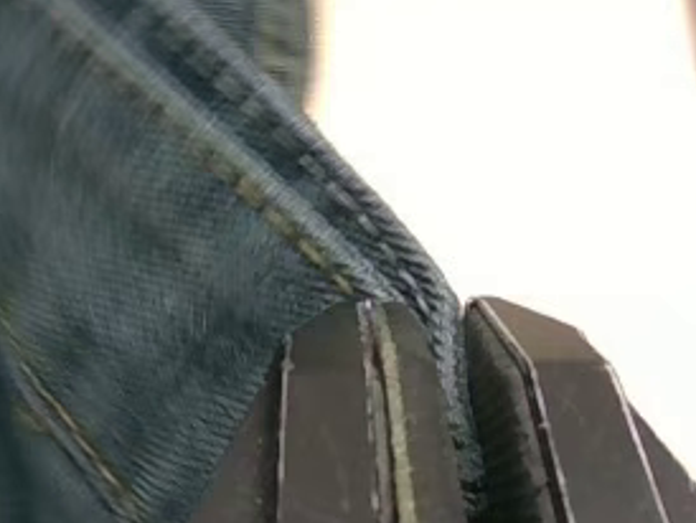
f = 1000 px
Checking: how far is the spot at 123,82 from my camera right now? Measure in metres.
approx. 0.123 m
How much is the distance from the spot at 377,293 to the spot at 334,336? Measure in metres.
approx. 0.016 m
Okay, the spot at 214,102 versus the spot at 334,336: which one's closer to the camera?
the spot at 334,336
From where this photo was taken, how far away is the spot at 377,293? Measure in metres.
approx. 0.096 m
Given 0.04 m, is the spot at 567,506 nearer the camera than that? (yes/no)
no
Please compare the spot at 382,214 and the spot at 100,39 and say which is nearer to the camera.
the spot at 382,214
